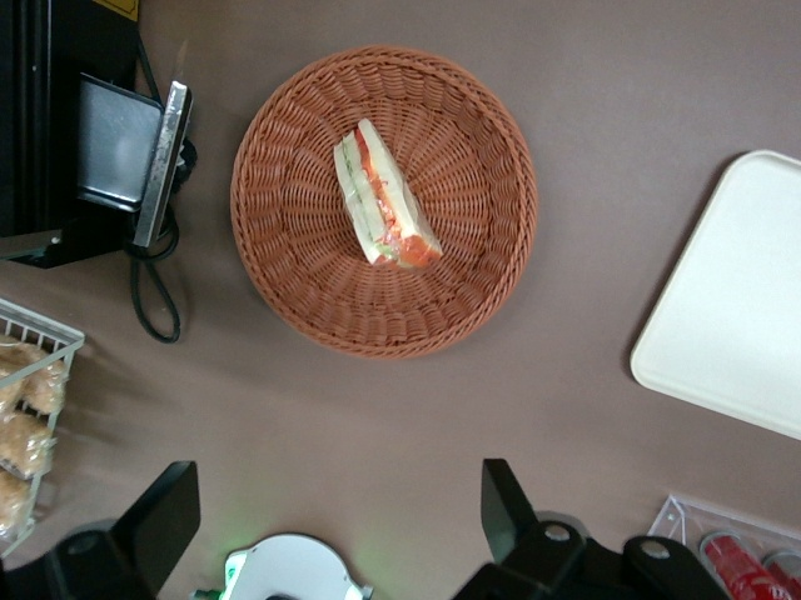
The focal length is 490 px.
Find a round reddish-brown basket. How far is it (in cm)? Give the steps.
Position in the image: (463, 249)
Edge pixels: (384, 46), (384, 358)
Span in the image = 358 - 46 = 312 px
True span: about 29.2 cm
Distance from the camera = focal length * true span / span in the image = 490 * 29.2 / 312 = 45.9 cm
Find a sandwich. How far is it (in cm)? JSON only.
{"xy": [382, 199], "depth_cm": 41.1}
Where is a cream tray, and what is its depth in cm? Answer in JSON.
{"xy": [739, 326], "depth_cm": 52.3}
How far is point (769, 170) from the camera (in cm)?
47.7
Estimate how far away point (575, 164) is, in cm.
49.0
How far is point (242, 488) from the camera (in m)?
0.629
